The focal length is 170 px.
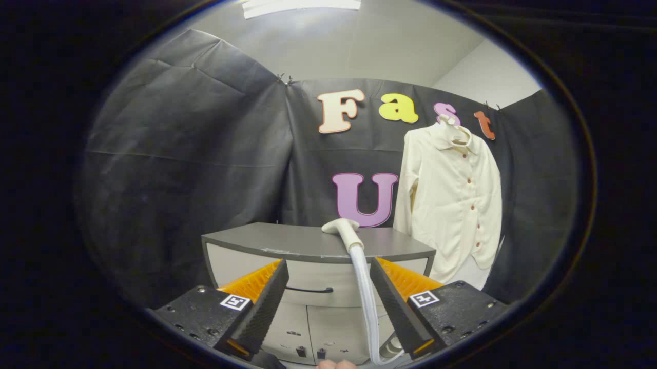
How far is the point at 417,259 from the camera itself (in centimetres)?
27.1

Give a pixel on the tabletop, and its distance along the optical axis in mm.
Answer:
(287, 241), 366 mm

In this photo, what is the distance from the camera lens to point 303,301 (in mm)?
278

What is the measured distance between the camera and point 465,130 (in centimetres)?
46.4

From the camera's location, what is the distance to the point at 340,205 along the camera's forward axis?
31.95 inches

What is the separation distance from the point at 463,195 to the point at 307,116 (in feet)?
2.781

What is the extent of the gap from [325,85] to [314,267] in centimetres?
108.7

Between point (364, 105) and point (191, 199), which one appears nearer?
point (191, 199)

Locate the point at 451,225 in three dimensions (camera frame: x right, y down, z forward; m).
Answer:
(0.353, 0.118, 0.401)

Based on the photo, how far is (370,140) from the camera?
0.792 m

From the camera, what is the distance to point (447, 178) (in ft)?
1.417

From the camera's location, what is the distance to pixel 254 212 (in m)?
0.595

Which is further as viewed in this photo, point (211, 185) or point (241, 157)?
point (241, 157)

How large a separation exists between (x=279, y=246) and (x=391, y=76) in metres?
2.500

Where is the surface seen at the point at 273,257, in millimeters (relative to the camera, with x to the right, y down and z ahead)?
(-113, 144, 283)

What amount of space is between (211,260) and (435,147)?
72.5cm

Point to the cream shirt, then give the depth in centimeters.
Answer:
[451,200], 41.7 centimeters

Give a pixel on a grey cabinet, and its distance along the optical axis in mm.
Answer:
(318, 287), 279 mm

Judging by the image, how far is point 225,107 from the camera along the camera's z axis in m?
0.479

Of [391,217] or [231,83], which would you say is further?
[391,217]
